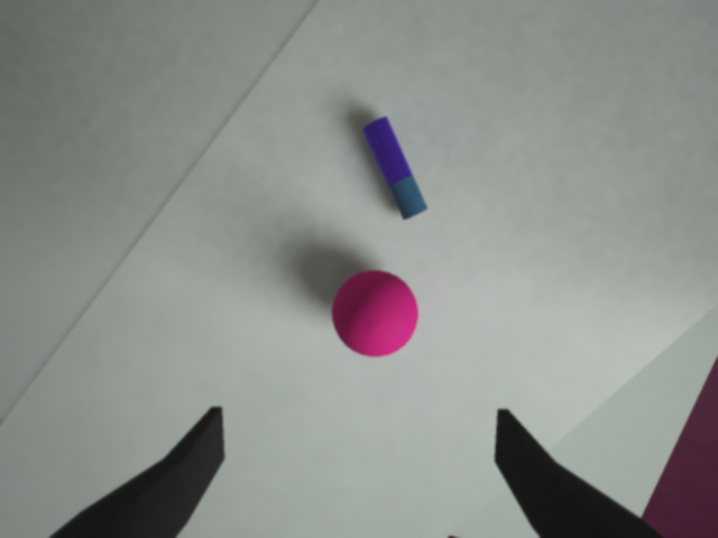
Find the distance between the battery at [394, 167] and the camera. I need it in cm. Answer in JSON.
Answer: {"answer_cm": 22.7}
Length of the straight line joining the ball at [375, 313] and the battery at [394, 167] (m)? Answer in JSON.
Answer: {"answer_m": 0.094}
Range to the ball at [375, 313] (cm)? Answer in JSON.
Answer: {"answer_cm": 20.6}
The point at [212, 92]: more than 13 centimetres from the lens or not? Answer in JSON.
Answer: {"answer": true}
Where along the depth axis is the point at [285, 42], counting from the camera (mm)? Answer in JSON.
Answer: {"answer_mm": 233}
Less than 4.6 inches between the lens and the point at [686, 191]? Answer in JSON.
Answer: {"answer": false}
